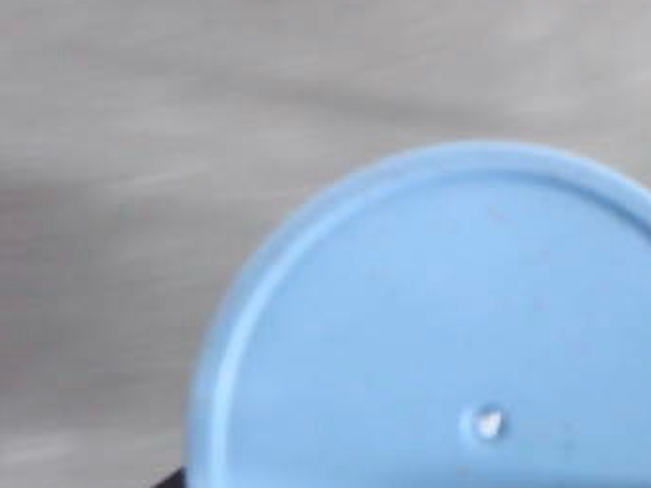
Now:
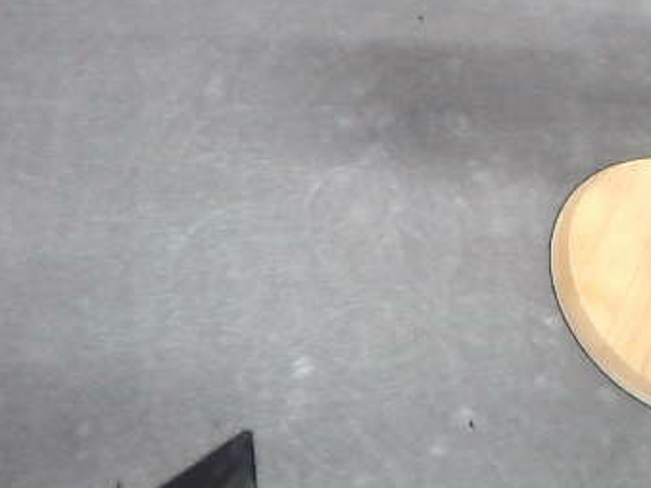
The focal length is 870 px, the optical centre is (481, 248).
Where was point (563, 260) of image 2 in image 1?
hidden
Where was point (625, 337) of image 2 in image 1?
hidden
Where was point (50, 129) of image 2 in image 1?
out of view
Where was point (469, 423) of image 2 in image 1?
out of view
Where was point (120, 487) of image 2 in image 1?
out of view
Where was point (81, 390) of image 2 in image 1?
out of view
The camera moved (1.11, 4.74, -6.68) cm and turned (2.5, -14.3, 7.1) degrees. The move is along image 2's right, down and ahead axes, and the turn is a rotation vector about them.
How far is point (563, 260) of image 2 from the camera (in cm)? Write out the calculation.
Match in image 1: hidden, so can't triangulate
Depth by eye ≈ 44.9 cm
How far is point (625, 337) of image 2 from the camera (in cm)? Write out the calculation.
Match in image 1: hidden, so can't triangulate
Depth by eye ≈ 43.2 cm
